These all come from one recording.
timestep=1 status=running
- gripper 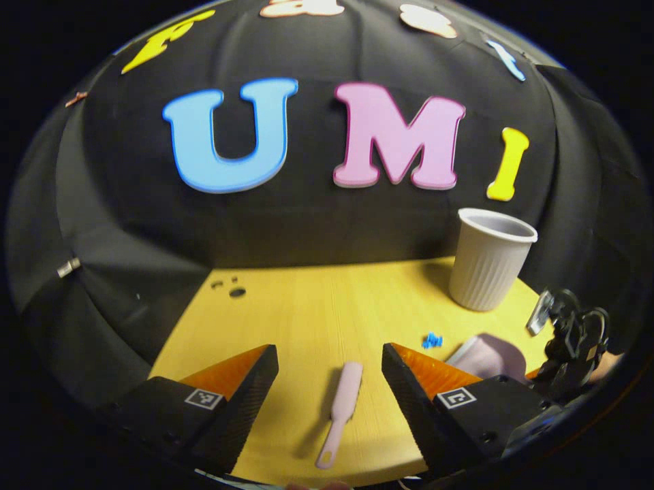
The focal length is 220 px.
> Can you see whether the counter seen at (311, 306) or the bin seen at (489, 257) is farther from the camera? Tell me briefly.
The counter is farther.
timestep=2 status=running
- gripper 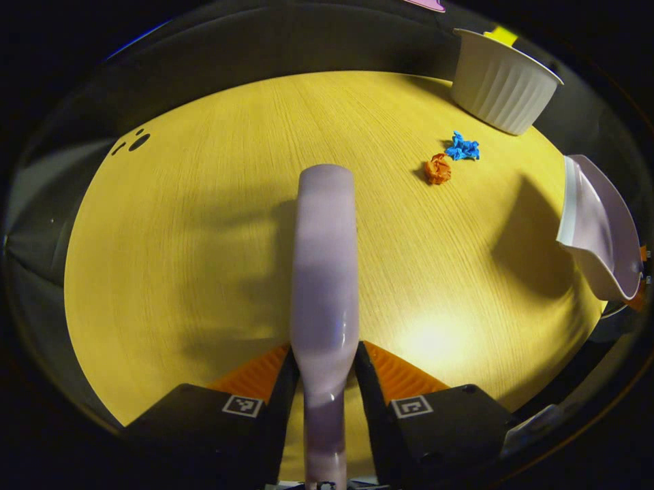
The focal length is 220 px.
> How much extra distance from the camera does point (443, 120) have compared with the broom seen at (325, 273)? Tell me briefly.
Around 13.6 cm deeper.
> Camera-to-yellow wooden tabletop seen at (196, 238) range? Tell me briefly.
Around 16.8 cm.
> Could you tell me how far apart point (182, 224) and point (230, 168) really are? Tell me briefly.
Approximately 8.1 cm.
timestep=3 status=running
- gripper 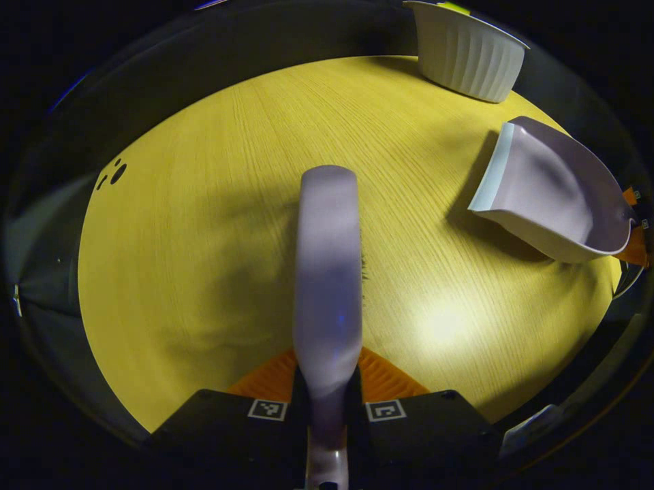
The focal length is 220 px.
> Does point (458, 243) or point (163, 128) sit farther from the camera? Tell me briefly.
Probably point (163, 128).
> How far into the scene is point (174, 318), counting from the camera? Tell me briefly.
Somewhere near 17.7 cm.
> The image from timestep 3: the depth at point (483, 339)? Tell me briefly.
15.2 cm, roughly.
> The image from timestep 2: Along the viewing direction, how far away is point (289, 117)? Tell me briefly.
Maybe 23.2 cm.
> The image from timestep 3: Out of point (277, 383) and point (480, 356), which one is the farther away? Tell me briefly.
My answer is point (480, 356).
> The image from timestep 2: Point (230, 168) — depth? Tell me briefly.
About 19.9 cm.
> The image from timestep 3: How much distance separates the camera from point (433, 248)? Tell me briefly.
It's roughly 17.7 cm from the lens.
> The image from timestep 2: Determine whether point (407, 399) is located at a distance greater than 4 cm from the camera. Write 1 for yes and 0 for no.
1
